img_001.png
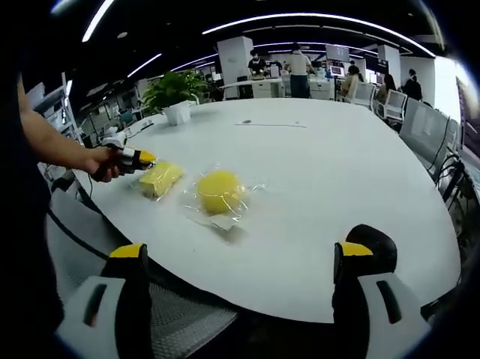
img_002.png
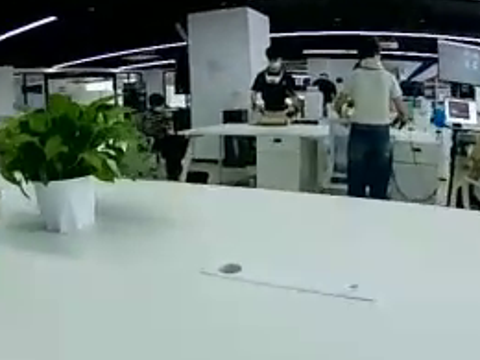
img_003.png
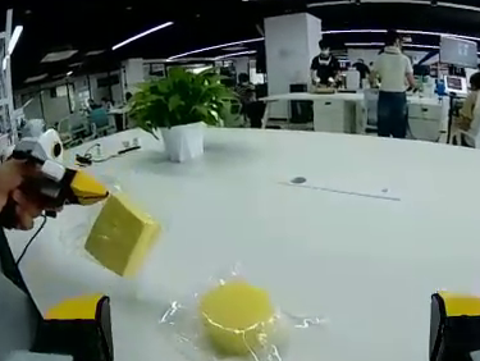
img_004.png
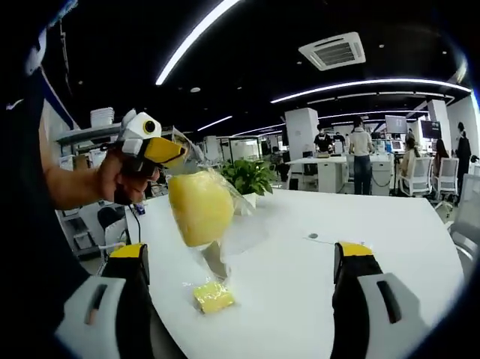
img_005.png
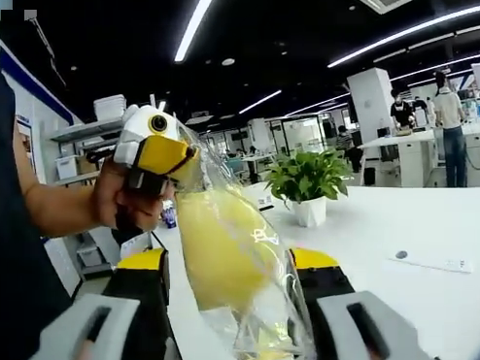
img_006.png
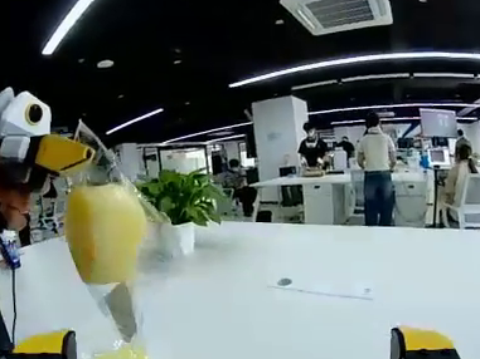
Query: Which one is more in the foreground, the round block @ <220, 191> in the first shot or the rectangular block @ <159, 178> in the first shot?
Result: the round block
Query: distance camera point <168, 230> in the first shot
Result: about 0.257 m
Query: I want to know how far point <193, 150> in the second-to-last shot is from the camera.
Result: about 0.128 m
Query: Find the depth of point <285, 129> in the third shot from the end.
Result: about 5.757 m
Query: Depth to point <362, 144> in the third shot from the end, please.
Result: about 1.941 m
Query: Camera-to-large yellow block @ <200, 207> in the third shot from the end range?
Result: about 0.124 m
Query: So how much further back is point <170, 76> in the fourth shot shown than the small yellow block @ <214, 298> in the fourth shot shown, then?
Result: about 2.017 m
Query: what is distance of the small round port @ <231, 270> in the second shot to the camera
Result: about 0.644 m
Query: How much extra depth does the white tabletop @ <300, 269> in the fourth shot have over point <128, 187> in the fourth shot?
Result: about 0.184 m
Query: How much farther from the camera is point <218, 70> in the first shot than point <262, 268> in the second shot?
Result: 4.372 m
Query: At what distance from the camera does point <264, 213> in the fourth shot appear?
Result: about 0.883 m
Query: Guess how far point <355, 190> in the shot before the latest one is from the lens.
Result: about 1.082 m
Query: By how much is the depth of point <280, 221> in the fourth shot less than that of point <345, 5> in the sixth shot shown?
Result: 1.110 m
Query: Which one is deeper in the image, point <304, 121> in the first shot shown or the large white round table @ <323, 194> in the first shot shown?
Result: point <304, 121> in the first shot shown
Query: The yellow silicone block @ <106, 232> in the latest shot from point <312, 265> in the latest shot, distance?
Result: about 0.670 m
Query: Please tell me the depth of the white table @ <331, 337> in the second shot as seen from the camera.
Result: about 0.450 m
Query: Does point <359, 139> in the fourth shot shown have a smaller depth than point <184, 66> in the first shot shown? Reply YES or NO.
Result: YES
